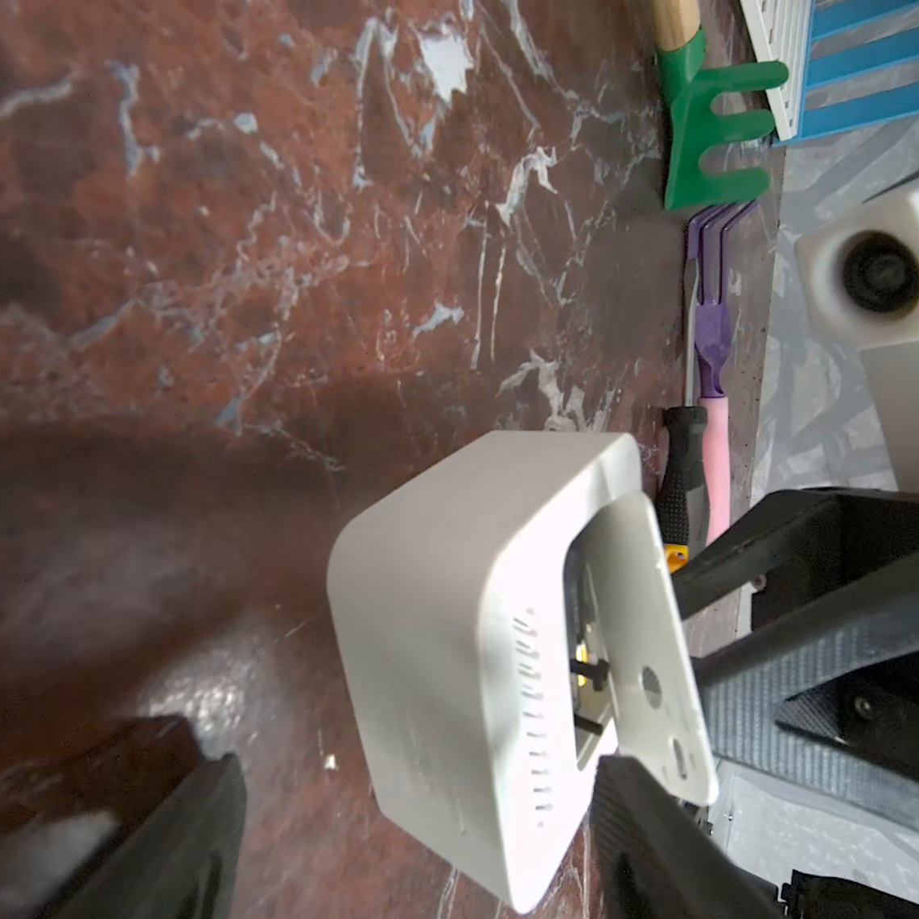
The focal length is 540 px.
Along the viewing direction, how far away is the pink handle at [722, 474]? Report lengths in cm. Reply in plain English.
The pink handle at [722, 474] is at a depth of 34.4 cm.

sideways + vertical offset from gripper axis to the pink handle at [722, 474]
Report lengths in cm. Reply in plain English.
The alignment correction needed for the pink handle at [722, 474] in the gripper's frame is 19.4 cm right and 6.5 cm down.

